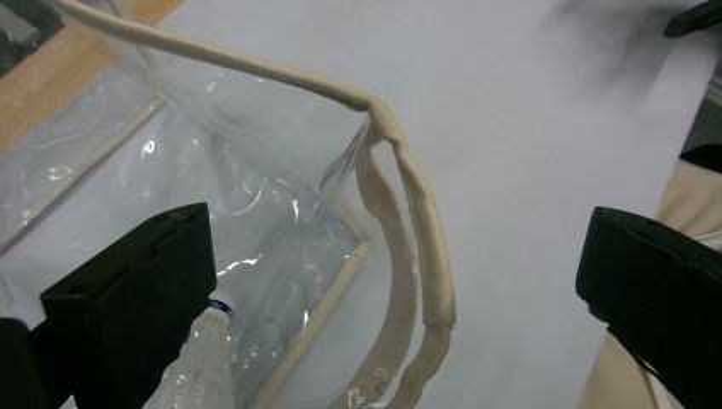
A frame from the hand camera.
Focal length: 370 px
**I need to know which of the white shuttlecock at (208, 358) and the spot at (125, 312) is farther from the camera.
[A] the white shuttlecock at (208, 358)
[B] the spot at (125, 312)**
[A] the white shuttlecock at (208, 358)

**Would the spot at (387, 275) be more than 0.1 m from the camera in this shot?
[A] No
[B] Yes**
[B] Yes

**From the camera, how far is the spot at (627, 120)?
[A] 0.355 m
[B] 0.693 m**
[A] 0.355 m

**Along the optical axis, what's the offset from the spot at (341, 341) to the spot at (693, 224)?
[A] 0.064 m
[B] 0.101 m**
[B] 0.101 m

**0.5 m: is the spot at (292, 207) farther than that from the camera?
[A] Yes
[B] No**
[B] No

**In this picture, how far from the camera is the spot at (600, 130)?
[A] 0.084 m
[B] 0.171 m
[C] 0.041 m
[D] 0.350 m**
[D] 0.350 m

